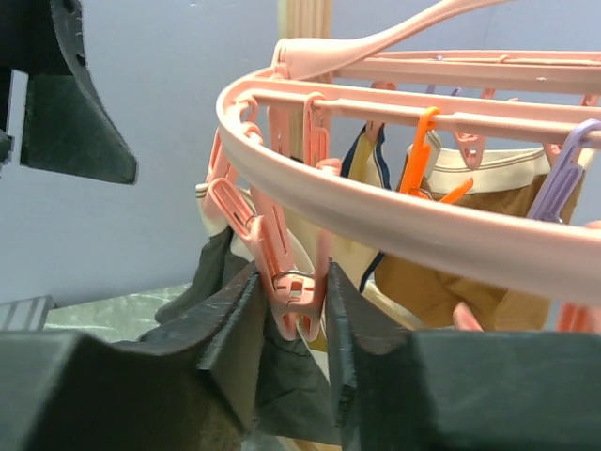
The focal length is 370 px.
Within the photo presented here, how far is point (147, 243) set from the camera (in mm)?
585

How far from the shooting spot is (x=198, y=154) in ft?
1.722

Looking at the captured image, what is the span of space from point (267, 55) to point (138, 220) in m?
0.305

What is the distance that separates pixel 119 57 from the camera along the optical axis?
0.432m

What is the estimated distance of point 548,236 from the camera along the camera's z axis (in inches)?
2.73

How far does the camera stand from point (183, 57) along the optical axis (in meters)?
0.450

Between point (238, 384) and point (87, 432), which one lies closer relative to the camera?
point (87, 432)

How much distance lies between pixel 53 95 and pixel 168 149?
0.325 m

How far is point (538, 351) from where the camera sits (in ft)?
0.107

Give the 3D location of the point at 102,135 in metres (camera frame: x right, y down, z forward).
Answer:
(-0.105, -0.045, 0.187)

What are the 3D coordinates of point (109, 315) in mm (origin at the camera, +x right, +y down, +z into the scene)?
(-312, 144, 576)

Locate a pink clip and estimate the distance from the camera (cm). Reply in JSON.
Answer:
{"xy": [299, 287], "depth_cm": 13.4}

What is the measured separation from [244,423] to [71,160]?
168 millimetres

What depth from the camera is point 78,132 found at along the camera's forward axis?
19.0cm

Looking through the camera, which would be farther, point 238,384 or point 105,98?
point 105,98

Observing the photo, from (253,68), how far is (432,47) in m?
0.281

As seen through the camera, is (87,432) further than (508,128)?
No

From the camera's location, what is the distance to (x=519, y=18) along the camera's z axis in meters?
0.514
